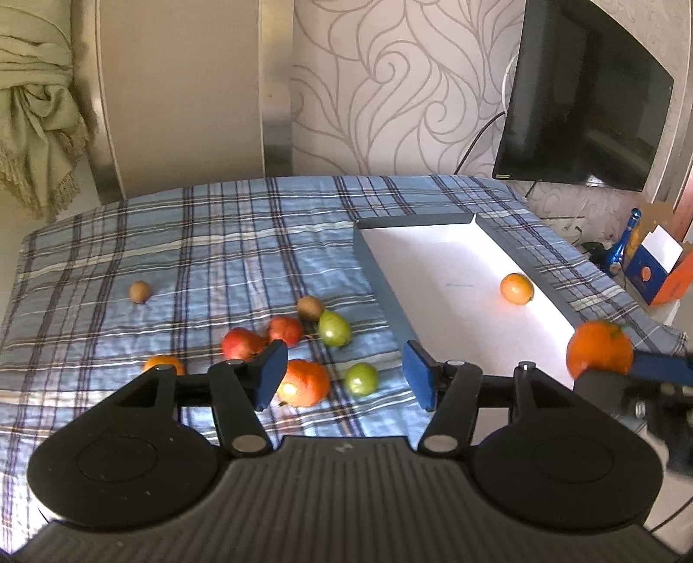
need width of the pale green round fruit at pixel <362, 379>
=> 26 millimetres
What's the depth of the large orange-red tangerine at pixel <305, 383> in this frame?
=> 218 millimetres
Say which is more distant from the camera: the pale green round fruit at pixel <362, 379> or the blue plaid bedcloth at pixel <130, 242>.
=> the blue plaid bedcloth
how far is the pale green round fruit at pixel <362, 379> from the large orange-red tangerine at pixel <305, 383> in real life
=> 43 millimetres
